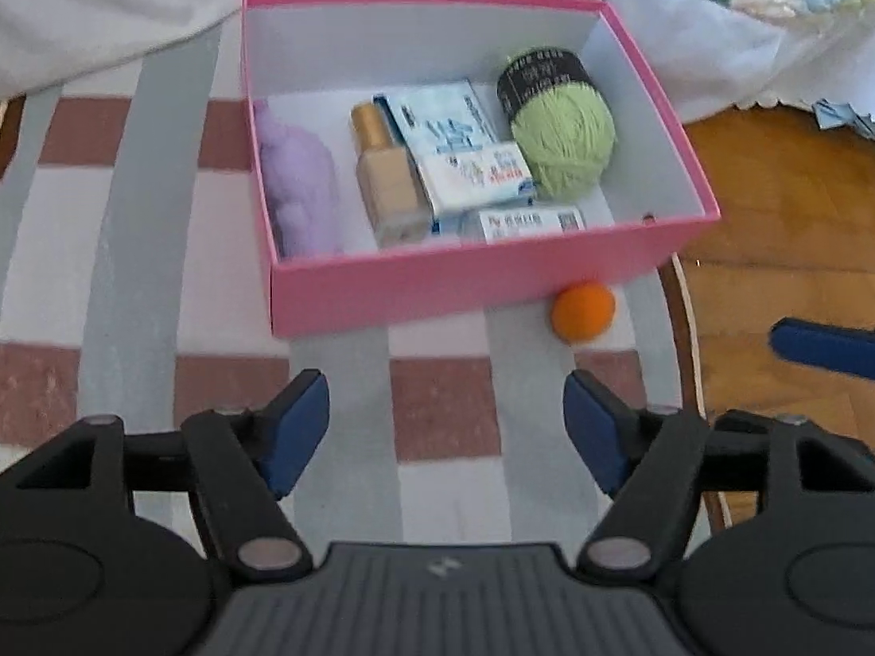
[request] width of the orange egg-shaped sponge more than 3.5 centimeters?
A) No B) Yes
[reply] B) Yes
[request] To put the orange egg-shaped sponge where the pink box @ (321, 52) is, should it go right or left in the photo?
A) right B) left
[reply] B) left
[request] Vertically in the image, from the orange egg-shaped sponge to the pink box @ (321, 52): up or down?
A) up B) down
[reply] A) up
